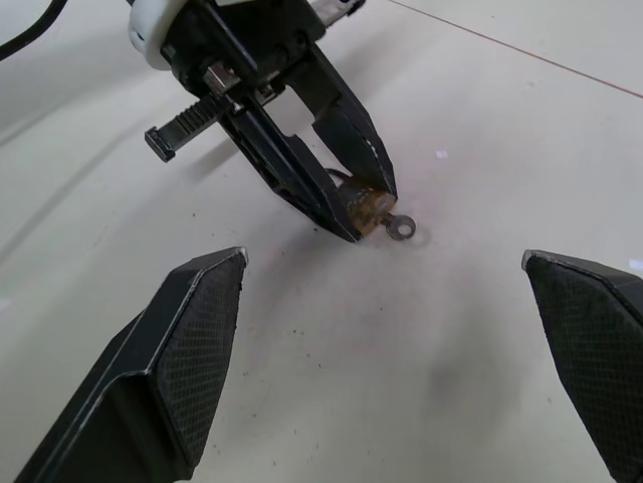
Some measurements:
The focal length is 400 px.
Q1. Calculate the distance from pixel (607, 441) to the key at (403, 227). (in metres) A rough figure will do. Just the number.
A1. 0.10

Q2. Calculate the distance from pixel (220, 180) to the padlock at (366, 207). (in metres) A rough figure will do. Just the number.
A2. 0.07

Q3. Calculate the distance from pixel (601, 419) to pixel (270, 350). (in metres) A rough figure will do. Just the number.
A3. 0.10

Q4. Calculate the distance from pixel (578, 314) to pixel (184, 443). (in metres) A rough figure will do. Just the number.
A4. 0.08

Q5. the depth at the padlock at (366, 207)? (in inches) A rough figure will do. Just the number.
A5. 6

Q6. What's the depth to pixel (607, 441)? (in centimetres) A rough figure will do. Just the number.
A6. 7

